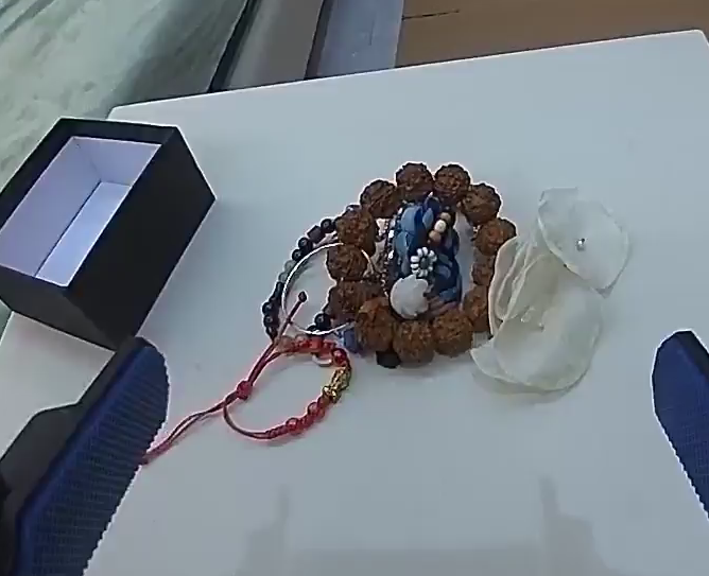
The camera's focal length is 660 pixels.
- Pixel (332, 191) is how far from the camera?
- ~376 mm
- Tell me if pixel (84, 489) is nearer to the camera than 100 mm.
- yes
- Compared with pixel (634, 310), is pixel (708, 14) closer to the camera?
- no
